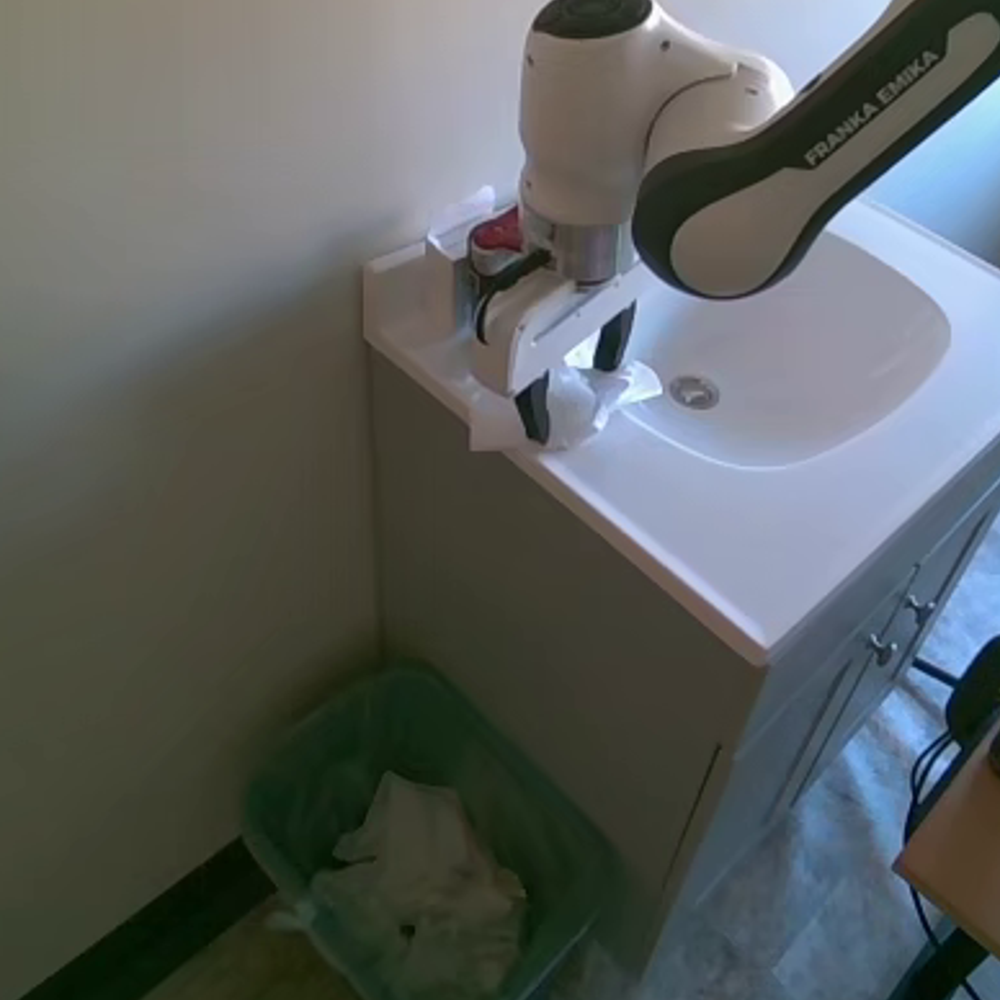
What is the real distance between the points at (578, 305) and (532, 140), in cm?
14.0
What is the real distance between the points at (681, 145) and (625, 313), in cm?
24.8
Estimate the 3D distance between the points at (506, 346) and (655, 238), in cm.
15.7
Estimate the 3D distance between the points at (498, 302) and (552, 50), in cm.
16.6
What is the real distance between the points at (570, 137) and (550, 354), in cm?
17.4
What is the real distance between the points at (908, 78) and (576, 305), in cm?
30.0
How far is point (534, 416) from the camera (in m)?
0.797
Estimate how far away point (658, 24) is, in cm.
60.1
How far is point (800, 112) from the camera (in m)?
0.536
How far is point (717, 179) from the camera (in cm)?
55.3
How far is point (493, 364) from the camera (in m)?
0.705
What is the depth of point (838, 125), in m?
0.530
